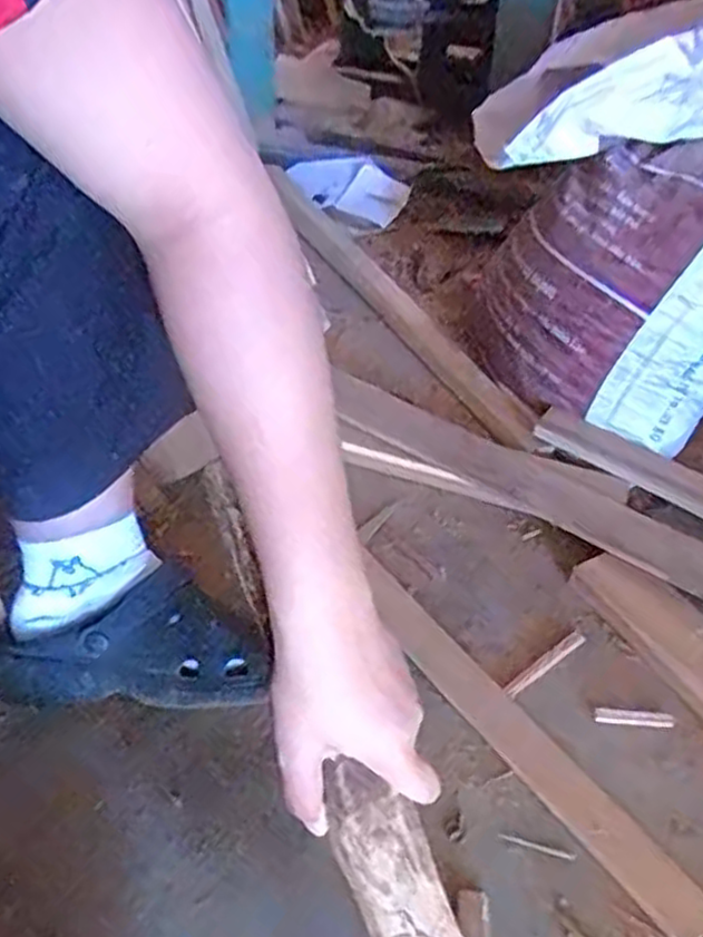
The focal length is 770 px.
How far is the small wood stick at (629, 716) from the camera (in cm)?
63.4
